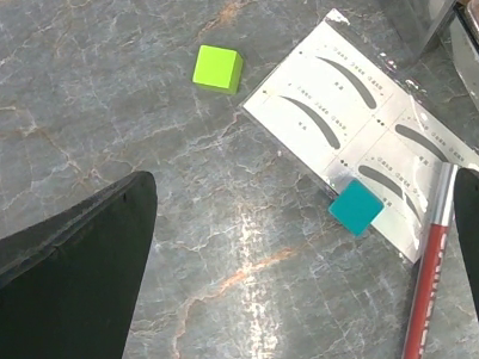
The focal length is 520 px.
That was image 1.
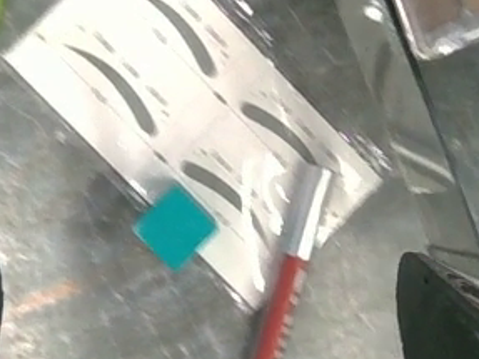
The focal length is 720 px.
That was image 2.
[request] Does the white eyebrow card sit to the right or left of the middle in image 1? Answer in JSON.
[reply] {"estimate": "right"}
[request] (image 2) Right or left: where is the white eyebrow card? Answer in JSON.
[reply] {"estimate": "left"}
